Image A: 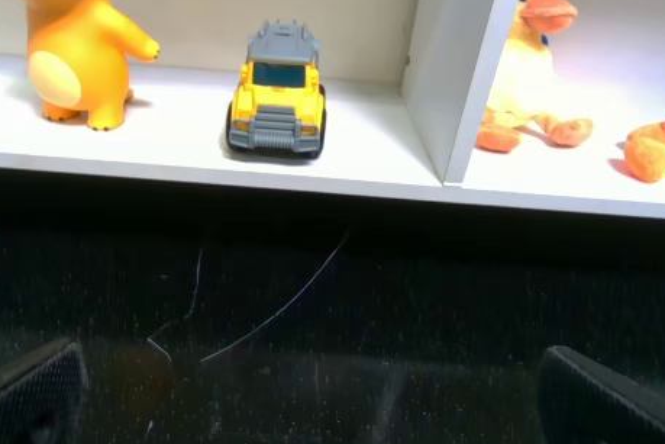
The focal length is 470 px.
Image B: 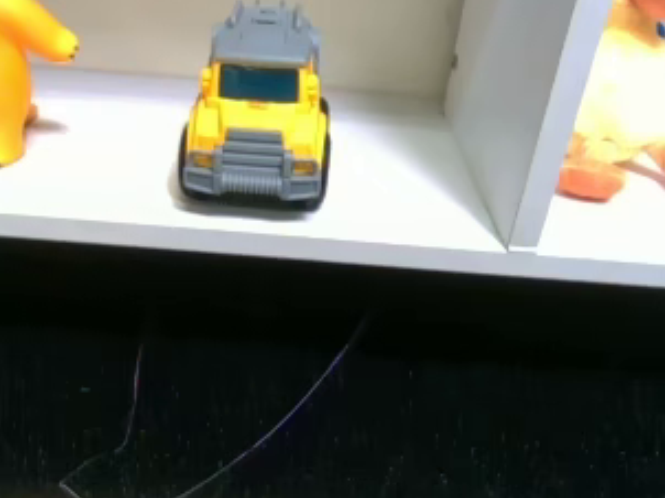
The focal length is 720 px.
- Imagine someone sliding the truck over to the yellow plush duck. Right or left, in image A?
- Right
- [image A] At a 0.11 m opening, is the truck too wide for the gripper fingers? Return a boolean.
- False
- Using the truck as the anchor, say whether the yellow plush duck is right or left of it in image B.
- Right
